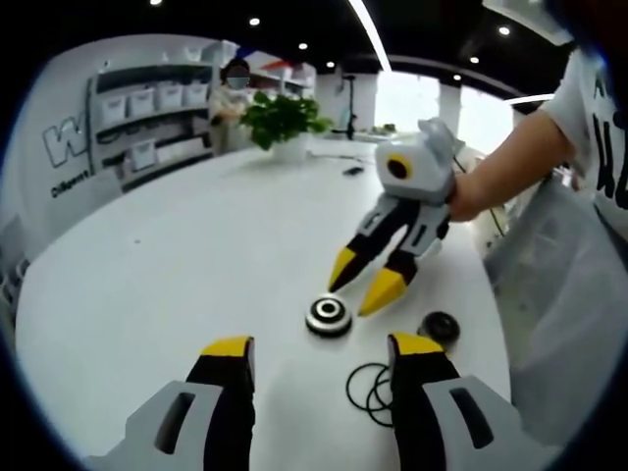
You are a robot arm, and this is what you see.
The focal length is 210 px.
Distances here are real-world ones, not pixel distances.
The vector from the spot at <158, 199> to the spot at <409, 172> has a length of twenty-six inches.
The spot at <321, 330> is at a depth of six inches.
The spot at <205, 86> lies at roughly sixty-one inches from the camera.
